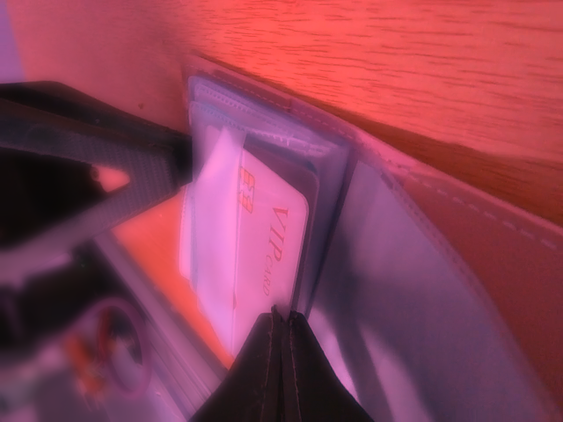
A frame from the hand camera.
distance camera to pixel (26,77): 0.42 m
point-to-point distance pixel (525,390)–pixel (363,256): 0.04 m
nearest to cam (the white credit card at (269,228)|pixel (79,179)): The white credit card at (269,228)
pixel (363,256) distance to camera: 0.09 m
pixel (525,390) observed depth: 0.07 m
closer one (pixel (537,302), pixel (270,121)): Pixel (537,302)
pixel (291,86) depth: 0.10 m
